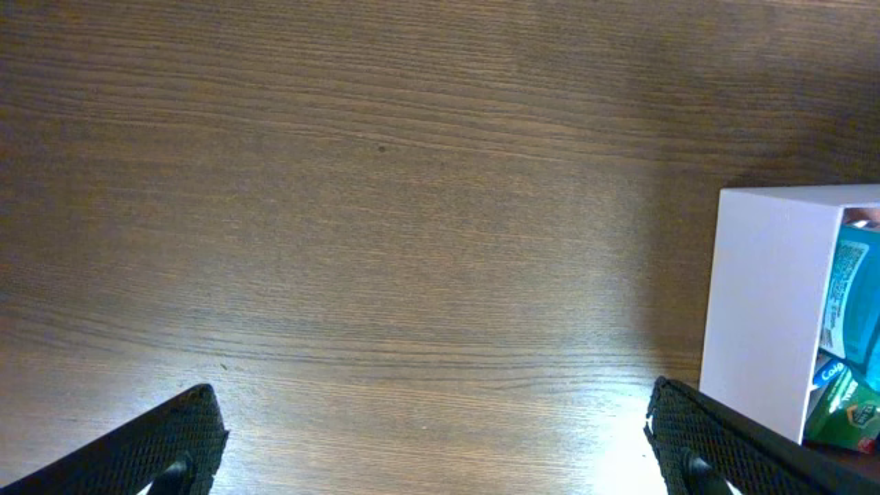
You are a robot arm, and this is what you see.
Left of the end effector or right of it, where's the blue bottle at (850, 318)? Right.
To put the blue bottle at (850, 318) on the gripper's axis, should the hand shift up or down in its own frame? Down.
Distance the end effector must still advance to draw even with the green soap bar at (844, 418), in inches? 5.8 inches.
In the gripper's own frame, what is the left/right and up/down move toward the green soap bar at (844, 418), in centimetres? Right: 27.3 centimetres, down: 16.3 centimetres.
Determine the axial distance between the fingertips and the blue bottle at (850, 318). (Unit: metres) 0.105 metres.
